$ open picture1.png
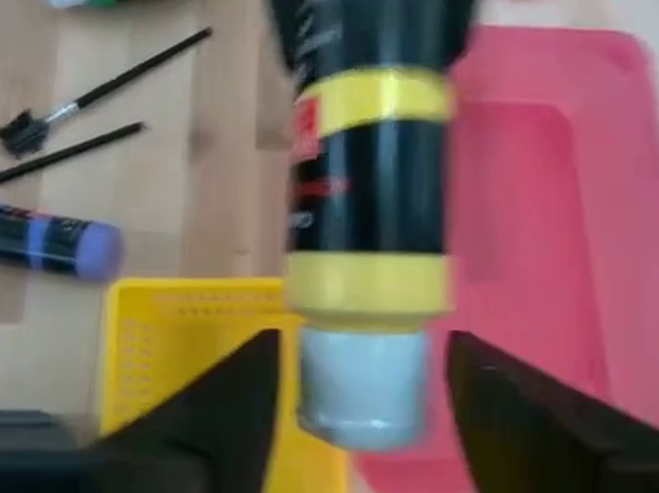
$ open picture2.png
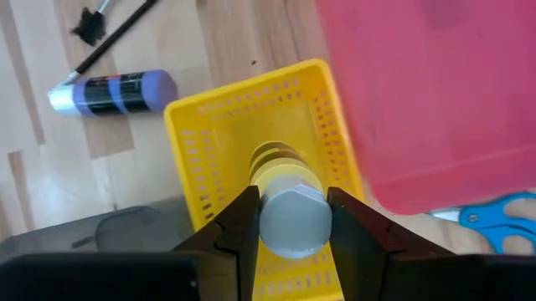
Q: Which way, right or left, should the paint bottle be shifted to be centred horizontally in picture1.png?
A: right
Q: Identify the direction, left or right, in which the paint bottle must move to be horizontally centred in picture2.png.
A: right
